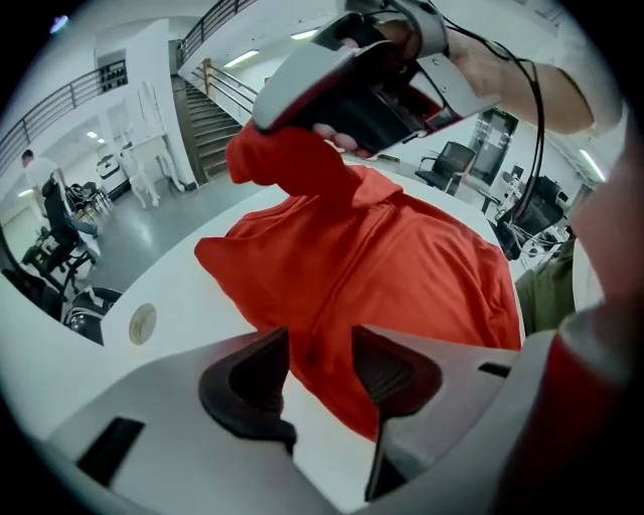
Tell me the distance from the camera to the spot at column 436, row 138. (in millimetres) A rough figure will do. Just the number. 1783
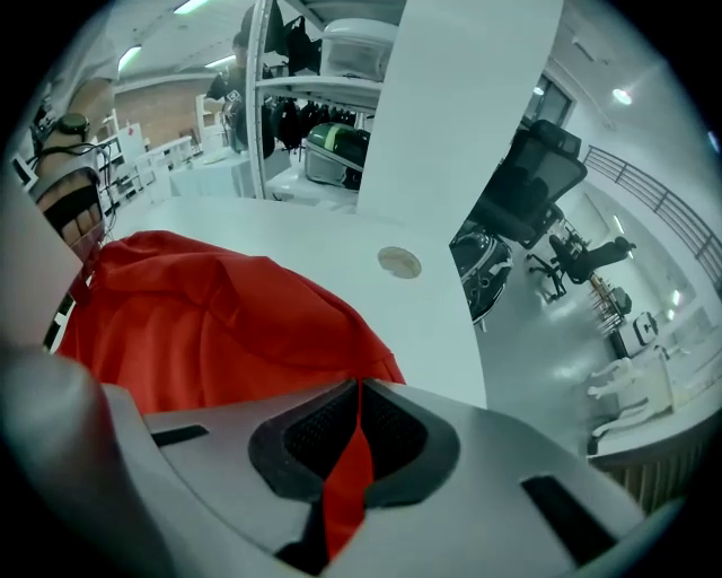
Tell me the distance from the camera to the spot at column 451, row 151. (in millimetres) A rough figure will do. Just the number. 236
